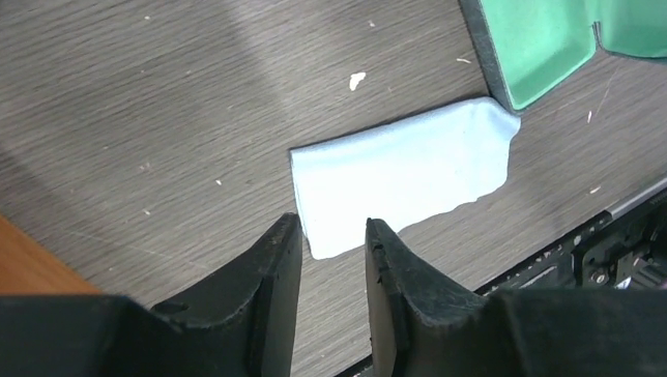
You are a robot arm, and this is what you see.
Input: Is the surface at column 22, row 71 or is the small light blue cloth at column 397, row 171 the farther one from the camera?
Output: The small light blue cloth at column 397, row 171.
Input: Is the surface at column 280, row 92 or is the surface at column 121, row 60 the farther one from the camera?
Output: The surface at column 280, row 92.
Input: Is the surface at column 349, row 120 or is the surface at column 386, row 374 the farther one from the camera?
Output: The surface at column 349, row 120.
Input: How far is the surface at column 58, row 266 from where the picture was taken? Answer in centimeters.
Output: Around 19.6 cm.
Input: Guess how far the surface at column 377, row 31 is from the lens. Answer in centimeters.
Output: Around 21.2 cm.
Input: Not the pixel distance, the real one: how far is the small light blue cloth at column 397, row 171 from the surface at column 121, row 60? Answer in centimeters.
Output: Around 14.9 cm.
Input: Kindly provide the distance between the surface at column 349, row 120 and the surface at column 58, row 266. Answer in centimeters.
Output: Around 14.8 cm.
